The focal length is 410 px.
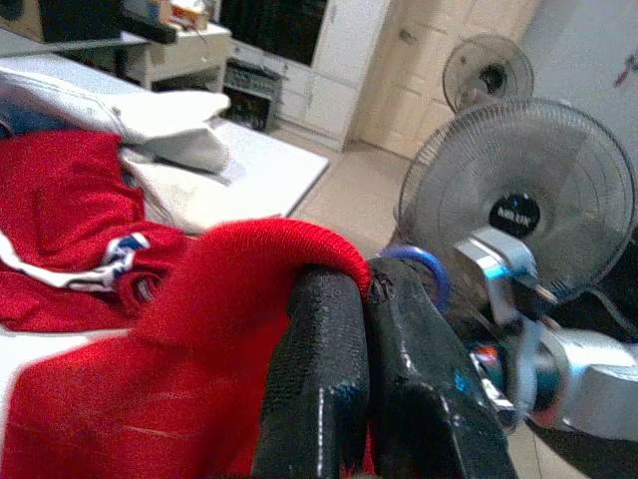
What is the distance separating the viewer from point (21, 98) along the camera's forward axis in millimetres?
419

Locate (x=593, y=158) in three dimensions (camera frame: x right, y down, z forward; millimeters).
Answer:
(469, -140, 683)

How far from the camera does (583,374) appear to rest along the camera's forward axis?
253 mm

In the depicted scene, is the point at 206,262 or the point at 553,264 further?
the point at 553,264

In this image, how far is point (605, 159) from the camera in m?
0.68

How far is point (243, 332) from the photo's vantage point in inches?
4.04

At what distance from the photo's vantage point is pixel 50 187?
0.41 meters

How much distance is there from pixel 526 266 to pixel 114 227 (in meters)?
0.39

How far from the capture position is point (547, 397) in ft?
0.86

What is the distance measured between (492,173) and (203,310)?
0.74 meters

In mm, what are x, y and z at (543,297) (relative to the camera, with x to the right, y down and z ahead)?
(127, 33, 228)

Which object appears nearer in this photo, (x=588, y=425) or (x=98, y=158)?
(x=588, y=425)

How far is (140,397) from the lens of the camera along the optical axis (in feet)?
0.38

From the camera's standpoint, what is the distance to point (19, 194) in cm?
40.7

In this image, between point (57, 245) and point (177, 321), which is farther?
point (57, 245)

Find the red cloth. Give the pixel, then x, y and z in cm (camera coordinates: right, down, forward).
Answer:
(269,249), at (-1.0, 0.2, 8.3)

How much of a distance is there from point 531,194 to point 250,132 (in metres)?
0.56

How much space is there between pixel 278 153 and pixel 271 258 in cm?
74.2
